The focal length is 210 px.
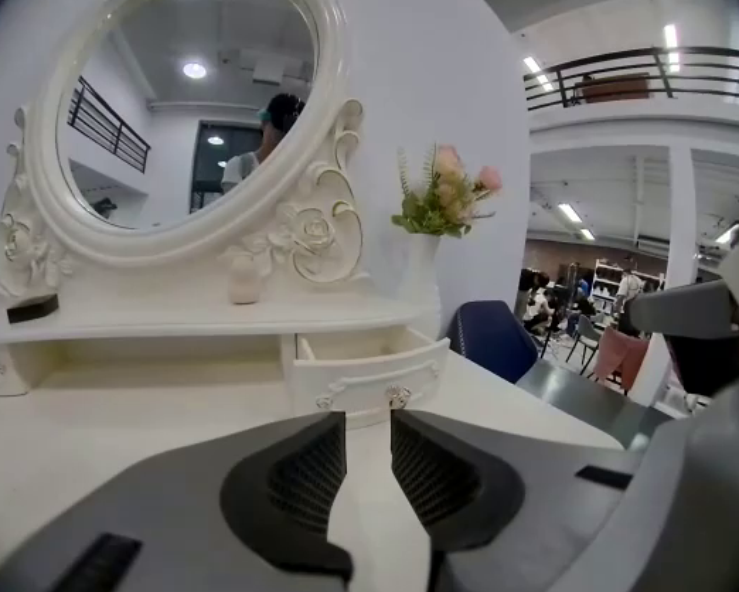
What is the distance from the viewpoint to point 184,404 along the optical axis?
175 mm

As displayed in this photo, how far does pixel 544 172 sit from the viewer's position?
8.478 ft

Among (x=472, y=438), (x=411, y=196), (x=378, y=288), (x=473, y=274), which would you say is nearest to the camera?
(x=472, y=438)

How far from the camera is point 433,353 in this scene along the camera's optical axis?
220 mm

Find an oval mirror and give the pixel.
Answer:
(190, 102)

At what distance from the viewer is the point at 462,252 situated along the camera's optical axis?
0.535 metres

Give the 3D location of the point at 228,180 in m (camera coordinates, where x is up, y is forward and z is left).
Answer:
(0.170, 0.258, 0.205)

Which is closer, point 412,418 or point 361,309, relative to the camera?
point 412,418

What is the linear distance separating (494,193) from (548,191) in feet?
15.382

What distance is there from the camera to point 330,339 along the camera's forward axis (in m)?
0.254

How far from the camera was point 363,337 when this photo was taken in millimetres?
280

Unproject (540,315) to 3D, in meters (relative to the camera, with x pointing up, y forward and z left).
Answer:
(-0.359, 3.545, -3.353)

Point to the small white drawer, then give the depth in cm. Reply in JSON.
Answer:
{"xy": [364, 371], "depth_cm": 17.7}

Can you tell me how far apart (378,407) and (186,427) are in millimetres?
196

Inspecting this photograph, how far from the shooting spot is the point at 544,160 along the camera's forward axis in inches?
86.79

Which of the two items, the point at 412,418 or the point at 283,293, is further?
the point at 283,293

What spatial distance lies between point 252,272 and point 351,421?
0.206 meters

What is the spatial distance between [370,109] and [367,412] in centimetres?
48.2

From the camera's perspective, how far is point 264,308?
9.45 inches
